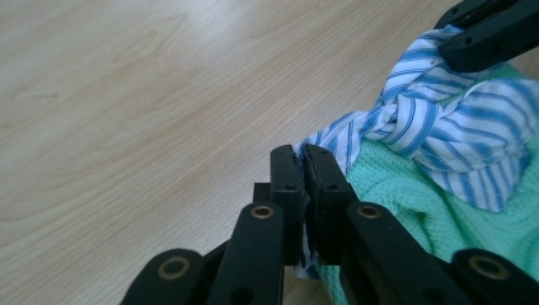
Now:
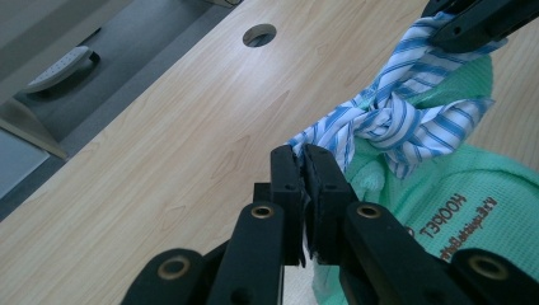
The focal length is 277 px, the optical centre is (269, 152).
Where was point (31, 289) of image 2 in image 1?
out of view
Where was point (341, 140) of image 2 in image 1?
moved
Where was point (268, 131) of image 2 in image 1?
[217, 14]
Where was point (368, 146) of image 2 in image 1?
moved
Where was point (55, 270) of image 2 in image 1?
out of view
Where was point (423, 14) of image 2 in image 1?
moved
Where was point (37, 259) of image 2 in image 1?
out of view
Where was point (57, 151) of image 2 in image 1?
out of view
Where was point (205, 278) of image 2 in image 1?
on the gripper
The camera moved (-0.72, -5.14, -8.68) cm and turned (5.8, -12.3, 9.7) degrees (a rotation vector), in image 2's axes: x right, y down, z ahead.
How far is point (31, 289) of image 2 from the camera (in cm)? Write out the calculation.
Match in image 1: out of view, so can't triangulate
Estimated depth: about 27.3 cm
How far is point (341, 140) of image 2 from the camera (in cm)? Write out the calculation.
Match in image 1: it moved, so can't triangulate
Estimated depth: about 9.4 cm
